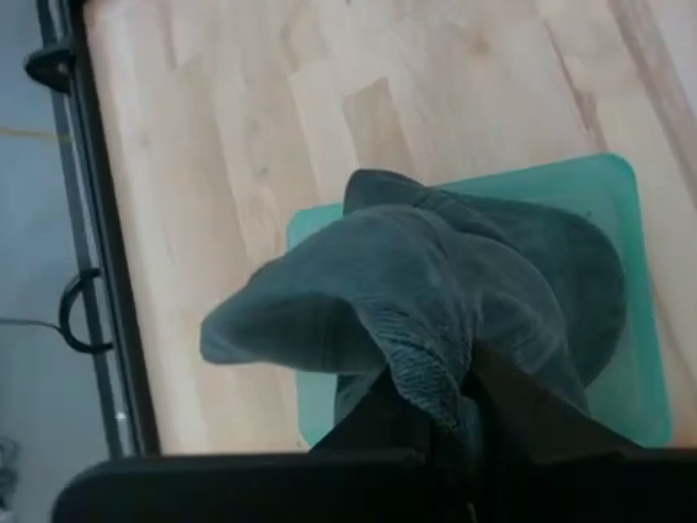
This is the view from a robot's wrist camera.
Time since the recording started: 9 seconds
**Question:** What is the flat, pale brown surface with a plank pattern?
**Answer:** It is a wooden tabletop.

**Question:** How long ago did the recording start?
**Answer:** The recording started 9 seconds ago.

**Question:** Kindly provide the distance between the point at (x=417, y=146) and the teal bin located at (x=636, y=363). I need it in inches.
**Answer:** 10 inches

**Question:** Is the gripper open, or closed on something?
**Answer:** Closed on something

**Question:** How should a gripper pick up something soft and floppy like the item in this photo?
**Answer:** Pinch a fold and lift slowly

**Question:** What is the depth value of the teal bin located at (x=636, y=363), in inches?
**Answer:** 12 inches

